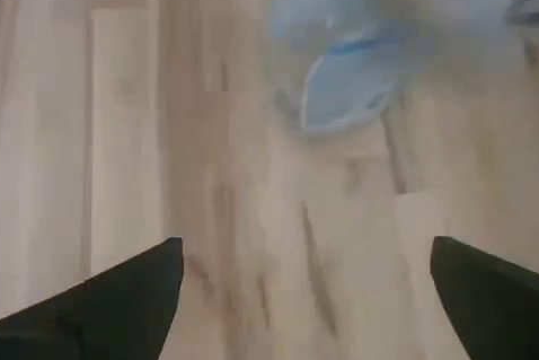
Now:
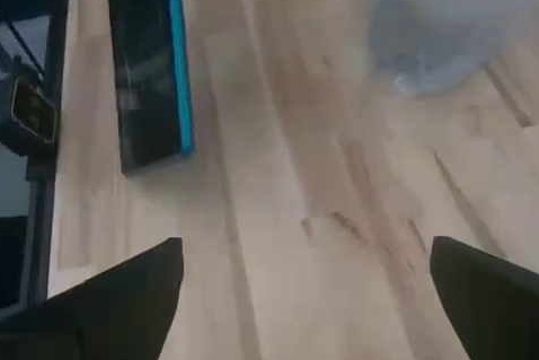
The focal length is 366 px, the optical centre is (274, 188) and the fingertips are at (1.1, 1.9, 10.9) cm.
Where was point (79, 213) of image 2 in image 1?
out of view
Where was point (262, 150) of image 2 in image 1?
[133, 166]
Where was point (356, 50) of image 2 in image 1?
[256, 63]
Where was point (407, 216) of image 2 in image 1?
[259, 271]
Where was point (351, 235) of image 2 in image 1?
[200, 283]
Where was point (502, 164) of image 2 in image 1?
[366, 230]
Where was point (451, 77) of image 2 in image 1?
[346, 121]
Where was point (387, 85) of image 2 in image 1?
[279, 117]
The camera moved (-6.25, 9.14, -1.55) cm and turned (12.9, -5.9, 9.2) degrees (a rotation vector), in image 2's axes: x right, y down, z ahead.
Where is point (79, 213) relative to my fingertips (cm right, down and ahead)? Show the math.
Same point in image 1: out of view, so can't triangulate
Estimated depth ≈ 27.9 cm
Right of the camera = (x - centre x) * depth / focal length = (79 - 274) * 27.9 / 366 = -14.9 cm
Down from the camera = (y - centre y) * depth / focal length = (213 - 188) * 27.9 / 366 = 1.9 cm
Offset = (right, down, depth) - fingertips = (-14.9, 1.9, 27.9) - (1.1, 1.9, 10.9) = (-16.0, 0.0, 17.0) cm
Is that point where the fingertips would close? no
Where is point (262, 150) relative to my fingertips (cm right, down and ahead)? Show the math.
Same point in image 1: (133, 166)
Lens distortion: small
Corrected for the turn = (133, 166) rotated by (-12.9, 5.9, -9.2) degrees = (178, 268)
Disparity in y = 268 - 150 = 118 px
Pixels from centre = 268 - 188 = 80 px
Depth = (focal length * move down - pixels from centre * move ahead) / disparity = (366 * 9.14 - 80 * (-1.55)) / 118 = (3345.24 - (-124)) / 118 = 3469.24 / 118 = 29.4 cm
Right of the camera = (x - centre x) * depth / focal length = (262 - 274) * 29.4 / 366 = -1.0 cm
Down from the camera = (y - centre y) * depth / focal length = (150 - 188) * 29.4 / 366 = -3.1 cm
Offset = (right, down, depth) - fingertips = (-1.0, -3.1, 29.4) - (1.1, 1.9, 10.9) = (-2.1, -5.0, 18.5) cm
Is that point where the fingertips would close? no
